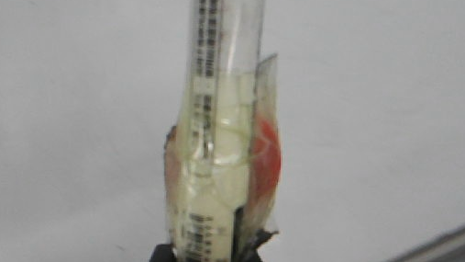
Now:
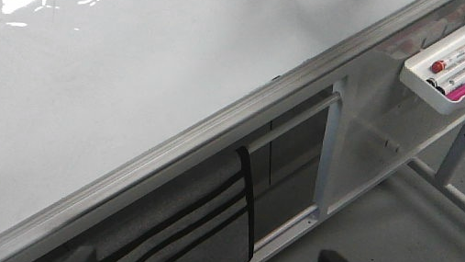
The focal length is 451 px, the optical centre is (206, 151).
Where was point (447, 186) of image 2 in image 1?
out of view
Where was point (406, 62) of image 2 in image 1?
out of view
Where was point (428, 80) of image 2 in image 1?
out of view
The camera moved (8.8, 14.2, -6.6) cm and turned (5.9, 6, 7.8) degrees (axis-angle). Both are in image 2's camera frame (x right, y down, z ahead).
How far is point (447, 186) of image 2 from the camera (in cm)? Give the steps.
Match in image 1: out of view, so can't triangulate
Depth by eye ≈ 114.4 cm
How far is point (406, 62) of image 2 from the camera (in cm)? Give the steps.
Match in image 1: out of view, so can't triangulate
Depth by eye ≈ 57.7 cm
